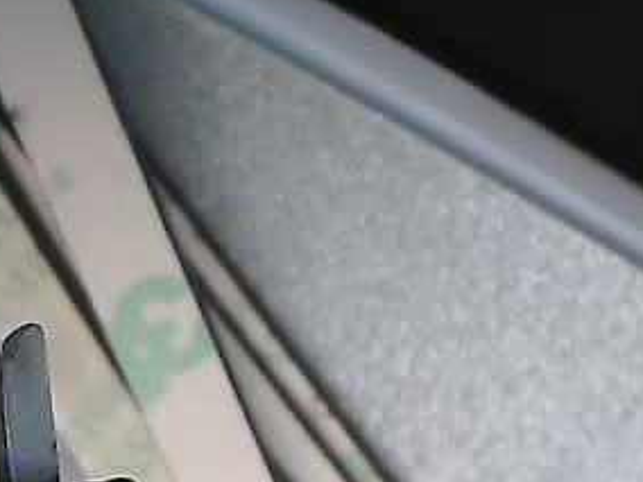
(1) Distance from camera: which is greater, pixel (605, 69) or pixel (177, 145)?
A: pixel (605, 69)
B: pixel (177, 145)
Solution: A
(2) Need the closer of pixel (614, 39) and pixel (517, 191) to the camera.
A: pixel (517, 191)
B: pixel (614, 39)
Solution: A
(3) Straight-line distance, pixel (605, 69) to pixel (290, 302)?
A: 0.274 metres
B: 0.072 metres
C: 0.141 metres
Solution: B
(4) How far is it from pixel (517, 191) over to pixel (254, 207)?
A: 0.018 metres
B: 0.009 metres
C: 0.035 metres
Solution: C
(5) i need the depth for pixel (290, 302)
A: 0.208 metres
B: 0.034 metres
C: 0.114 metres
D: 0.063 metres
Solution: A
(6) camera to pixel (254, 207) distance pls
A: 0.442 metres
B: 0.204 metres
C: 0.094 metres
D: 0.043 metres
Solution: B
(7) Where along the depth axis is pixel (632, 315), counting from the camera?
A: 0.210 metres
B: 0.411 metres
Solution: A
